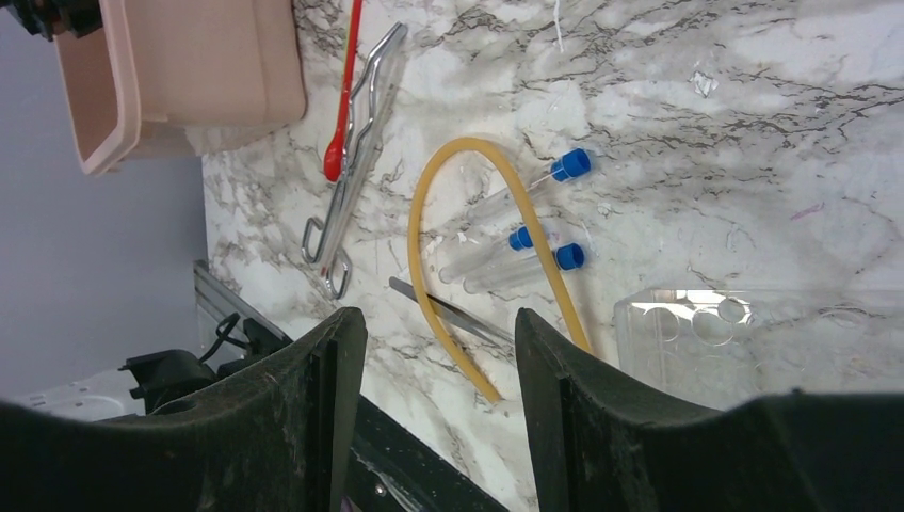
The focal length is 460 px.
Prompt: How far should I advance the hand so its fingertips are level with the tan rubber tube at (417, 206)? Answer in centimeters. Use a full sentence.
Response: Projected onto the approach axis, the distance from the fingertips to the tan rubber tube at (417, 206) comes to 15.4 centimeters.

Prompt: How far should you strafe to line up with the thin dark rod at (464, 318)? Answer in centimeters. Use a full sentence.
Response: To be in line with the thin dark rod at (464, 318), the fingertips should slide 1.2 centimeters to the right.

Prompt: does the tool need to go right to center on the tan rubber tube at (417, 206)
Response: No

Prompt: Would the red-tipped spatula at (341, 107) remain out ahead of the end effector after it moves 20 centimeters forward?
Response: Yes

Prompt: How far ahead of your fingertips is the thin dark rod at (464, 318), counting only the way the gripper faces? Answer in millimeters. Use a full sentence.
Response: Looking down the gripper's axis, the fingertips are behind the thin dark rod at (464, 318) by 89 millimeters.

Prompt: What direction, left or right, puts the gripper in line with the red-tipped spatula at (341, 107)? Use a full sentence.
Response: Aligning the TCP with the red-tipped spatula at (341, 107) requires a shift to the left.

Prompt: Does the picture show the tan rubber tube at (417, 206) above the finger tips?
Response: Yes.

